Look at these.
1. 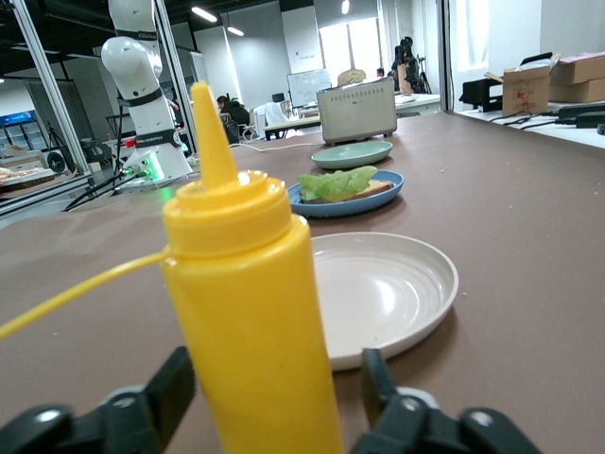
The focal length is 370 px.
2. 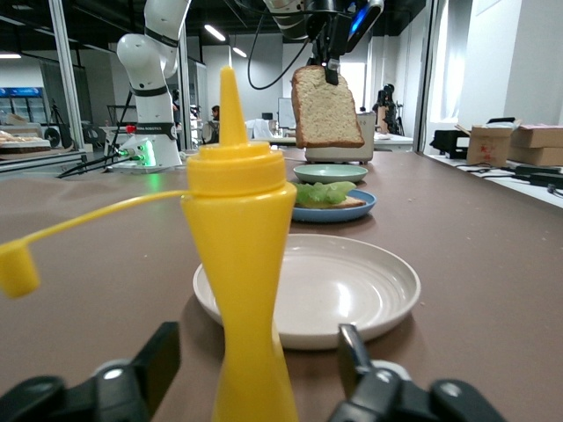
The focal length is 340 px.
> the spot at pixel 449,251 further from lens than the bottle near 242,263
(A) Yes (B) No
(A)
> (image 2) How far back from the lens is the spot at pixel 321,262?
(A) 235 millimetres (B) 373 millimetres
(B)
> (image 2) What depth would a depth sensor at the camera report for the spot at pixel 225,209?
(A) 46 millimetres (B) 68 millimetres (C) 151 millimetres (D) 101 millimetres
(D)
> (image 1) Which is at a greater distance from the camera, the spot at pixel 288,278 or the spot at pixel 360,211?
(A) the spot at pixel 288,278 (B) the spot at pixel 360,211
(B)
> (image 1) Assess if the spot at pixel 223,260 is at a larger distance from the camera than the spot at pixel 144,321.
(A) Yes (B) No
(B)
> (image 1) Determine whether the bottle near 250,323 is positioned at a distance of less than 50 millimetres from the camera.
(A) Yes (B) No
(B)
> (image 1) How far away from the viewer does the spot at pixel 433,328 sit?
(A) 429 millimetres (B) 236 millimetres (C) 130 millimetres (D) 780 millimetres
(B)
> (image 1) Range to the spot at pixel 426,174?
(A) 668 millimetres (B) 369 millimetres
(A)
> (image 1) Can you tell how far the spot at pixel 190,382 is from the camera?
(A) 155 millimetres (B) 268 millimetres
(A)
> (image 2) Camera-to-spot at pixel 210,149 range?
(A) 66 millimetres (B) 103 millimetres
(B)
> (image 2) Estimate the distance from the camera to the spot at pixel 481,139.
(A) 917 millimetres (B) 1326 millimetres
(B)
